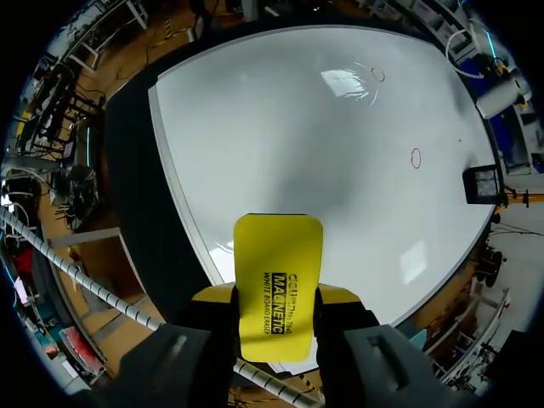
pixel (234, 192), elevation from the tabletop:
0 cm
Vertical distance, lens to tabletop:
21 cm
